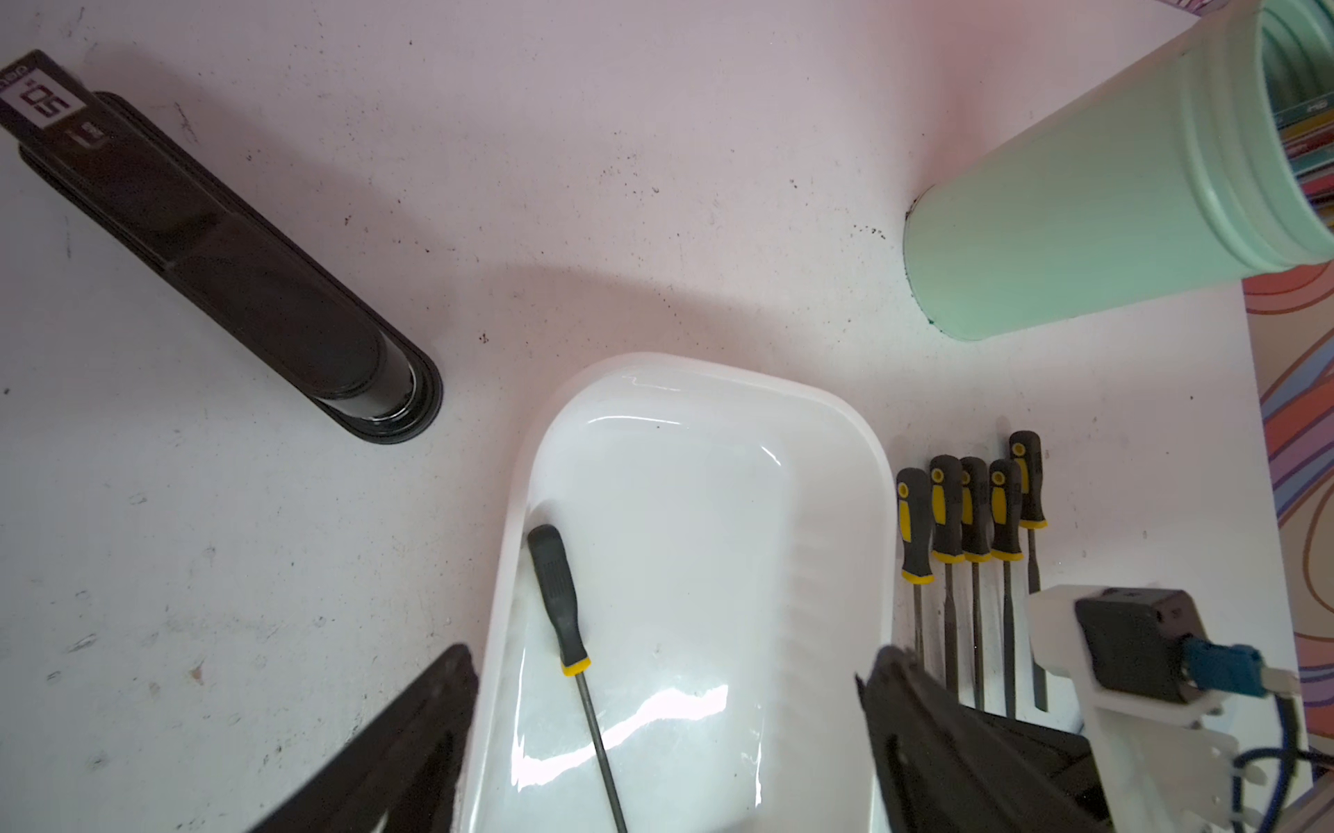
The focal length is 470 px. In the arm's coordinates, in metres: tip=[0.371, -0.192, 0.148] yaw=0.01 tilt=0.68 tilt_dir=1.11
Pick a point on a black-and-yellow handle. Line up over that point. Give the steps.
Black-and-yellow handle: at (544, 539)
Where the gripper would land: (571, 558)
Gap right in the picture ~ -0.014 m
Gap up in the picture ~ 0.010 m
Picture right, in the arm's axes = (cos(yaw), sin(yaw)) = (cos(0.01), sin(0.01)) = (1.000, 0.010)
Picture up, in the arm's axes = (-sin(yaw), cos(yaw)) = (-0.010, 1.000)
Move = gap right * picture right + gap up * picture up = -0.014 * (1.000, 0.010) + 0.010 * (-0.010, 1.000) = (-0.014, 0.010) m
Target = tip + move = (0.371, -0.192) + (-0.014, 0.010) = (0.357, -0.182) m
Length of the move = sqrt((-0.014)**2 + 0.010**2) = 0.017 m
Lined up already (within 0.02 m)? 0.017 < 0.02, so yes
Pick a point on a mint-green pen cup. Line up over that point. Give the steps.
Mint-green pen cup: at (1141, 198)
Where the gripper would land: (571, 558)
Gap right in the picture ~ 0.215 m
Gap up in the picture ~ 0.146 m
Picture right, in the arm's axes = (cos(yaw), sin(yaw)) = (cos(0.01), sin(0.01)) = (1.000, 0.010)
Picture up, in the arm's axes = (-sin(yaw), cos(yaw)) = (-0.010, 1.000)
Move = gap right * picture right + gap up * picture up = 0.215 * (1.000, 0.010) + 0.146 * (-0.010, 1.000) = (0.214, 0.148) m
Target = tip + move = (0.371, -0.192) + (0.214, 0.148) = (0.585, -0.044) m
Length of the move = sqrt(0.214**2 + 0.148**2) = 0.260 m
Lined up already (within 0.02 m)? 0.260 >= 0.02, so no
